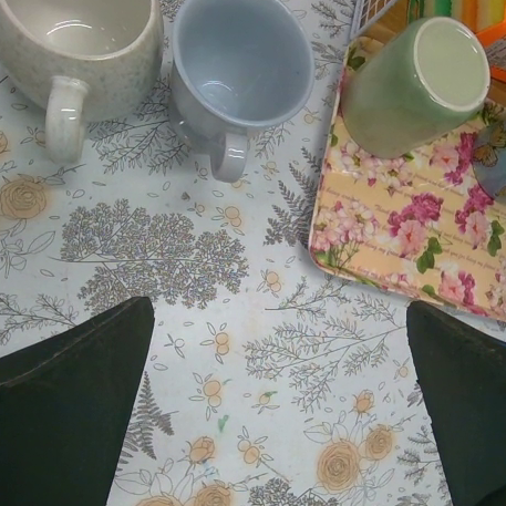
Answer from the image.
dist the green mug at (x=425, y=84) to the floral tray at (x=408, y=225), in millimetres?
About 131 millimetres, straight-line.
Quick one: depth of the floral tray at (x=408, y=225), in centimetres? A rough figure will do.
39 centimetres.
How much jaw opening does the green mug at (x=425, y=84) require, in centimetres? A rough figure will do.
Just about 8 centimetres.
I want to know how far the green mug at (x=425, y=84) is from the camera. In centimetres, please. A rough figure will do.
30 centimetres.
